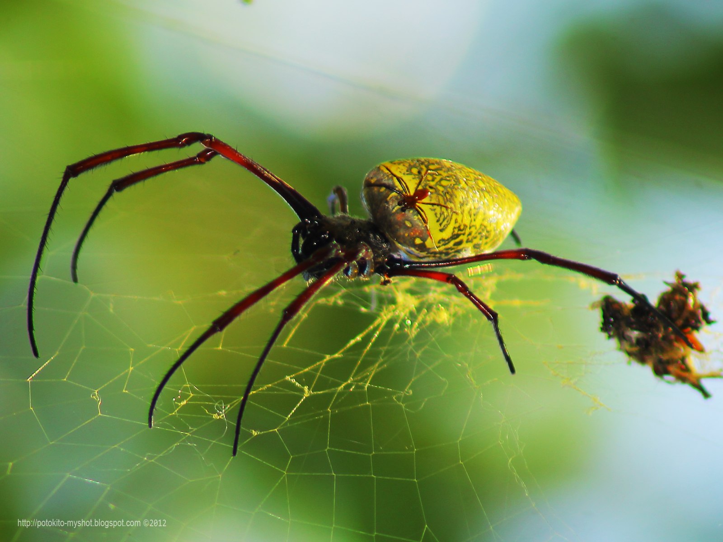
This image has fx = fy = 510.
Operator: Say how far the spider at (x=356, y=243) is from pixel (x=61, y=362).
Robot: Somewhere around 43 millimetres.
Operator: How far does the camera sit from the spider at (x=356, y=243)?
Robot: Approximately 80 millimetres.
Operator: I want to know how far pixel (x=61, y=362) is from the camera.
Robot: 66 millimetres.
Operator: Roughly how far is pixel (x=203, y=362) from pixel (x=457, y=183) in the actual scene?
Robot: I'd say 46 millimetres.
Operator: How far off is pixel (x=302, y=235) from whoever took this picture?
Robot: 82 millimetres from the camera.
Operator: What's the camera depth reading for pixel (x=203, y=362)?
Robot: Pixel (x=203, y=362) sits about 75 millimetres away.
